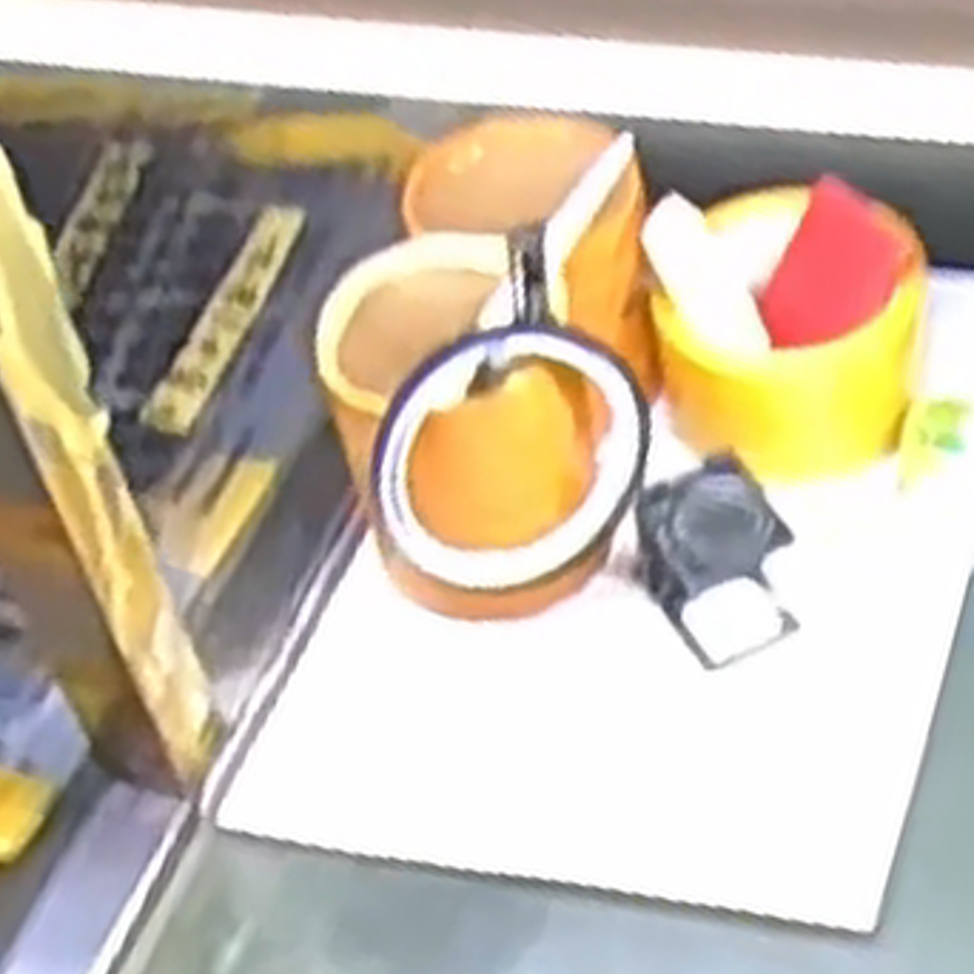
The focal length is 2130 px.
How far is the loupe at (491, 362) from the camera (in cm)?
65.7
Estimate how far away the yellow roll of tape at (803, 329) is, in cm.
74.5
